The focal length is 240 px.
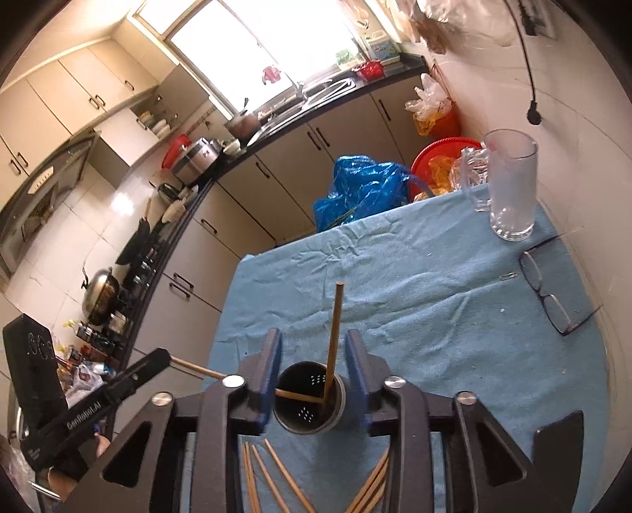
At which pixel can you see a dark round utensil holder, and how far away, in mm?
(295, 379), 256 mm

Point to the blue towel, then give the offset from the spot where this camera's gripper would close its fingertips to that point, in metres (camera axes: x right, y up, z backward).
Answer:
(414, 284), offset (0.152, 0.019, -0.209)

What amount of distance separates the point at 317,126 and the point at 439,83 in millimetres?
669

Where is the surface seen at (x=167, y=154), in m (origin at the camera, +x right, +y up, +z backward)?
(-1.105, 0.910, -1.458)

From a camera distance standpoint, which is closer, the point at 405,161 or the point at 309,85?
the point at 405,161

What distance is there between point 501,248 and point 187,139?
2.072 metres

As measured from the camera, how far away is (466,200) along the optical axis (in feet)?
1.184

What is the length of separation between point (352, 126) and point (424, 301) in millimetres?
1115

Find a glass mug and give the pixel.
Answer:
(509, 189)

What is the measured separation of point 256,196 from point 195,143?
56.7cm

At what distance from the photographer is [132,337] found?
78.9 cm

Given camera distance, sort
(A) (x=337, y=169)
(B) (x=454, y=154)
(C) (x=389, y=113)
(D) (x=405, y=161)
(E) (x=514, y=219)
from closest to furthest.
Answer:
(E) (x=514, y=219)
(B) (x=454, y=154)
(A) (x=337, y=169)
(C) (x=389, y=113)
(D) (x=405, y=161)

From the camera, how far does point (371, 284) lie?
38.4cm

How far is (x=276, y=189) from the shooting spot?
148.4cm

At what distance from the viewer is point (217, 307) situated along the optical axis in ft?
4.105

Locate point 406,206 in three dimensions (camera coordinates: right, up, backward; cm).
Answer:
(18.2, 12.8, -43.1)

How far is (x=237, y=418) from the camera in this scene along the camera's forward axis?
62mm

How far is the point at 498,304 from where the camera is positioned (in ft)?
0.813

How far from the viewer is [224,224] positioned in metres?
1.438

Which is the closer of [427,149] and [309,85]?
[427,149]
